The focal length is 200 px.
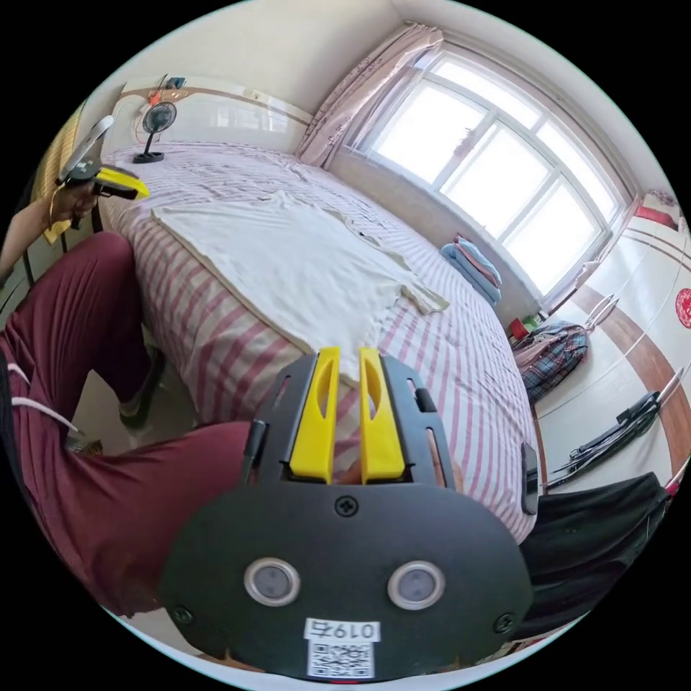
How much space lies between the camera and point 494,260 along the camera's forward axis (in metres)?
1.624

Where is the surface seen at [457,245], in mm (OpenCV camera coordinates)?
(905, -848, 1372)

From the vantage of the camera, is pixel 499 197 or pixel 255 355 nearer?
pixel 255 355

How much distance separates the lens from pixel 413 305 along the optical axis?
538 millimetres

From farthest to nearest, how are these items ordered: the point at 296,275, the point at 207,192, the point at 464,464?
the point at 207,192 > the point at 296,275 > the point at 464,464

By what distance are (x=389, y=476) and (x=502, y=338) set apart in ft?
3.953

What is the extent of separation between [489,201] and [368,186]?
1.321 metres

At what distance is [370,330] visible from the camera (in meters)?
0.357

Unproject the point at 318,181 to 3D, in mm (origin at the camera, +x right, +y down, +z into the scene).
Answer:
(-196, -1194, 1142)

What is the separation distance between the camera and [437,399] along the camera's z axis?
0.345 meters

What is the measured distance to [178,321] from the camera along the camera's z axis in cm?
25.1

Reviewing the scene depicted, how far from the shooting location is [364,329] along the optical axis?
13.82 inches

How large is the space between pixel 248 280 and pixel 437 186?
2400 millimetres

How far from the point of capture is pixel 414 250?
1.025m

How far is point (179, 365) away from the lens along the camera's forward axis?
34.8 centimetres

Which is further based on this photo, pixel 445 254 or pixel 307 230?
pixel 445 254

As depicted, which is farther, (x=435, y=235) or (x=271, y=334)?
(x=435, y=235)

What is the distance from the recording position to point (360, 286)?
1.455ft

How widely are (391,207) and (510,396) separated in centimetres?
204.4

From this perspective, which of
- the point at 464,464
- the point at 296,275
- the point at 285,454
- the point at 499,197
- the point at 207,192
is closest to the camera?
the point at 285,454

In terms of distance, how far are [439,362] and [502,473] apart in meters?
0.290

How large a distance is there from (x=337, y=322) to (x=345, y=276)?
0.551 feet

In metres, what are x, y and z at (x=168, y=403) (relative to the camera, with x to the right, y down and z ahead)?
(-0.689, 0.208, 0.588)
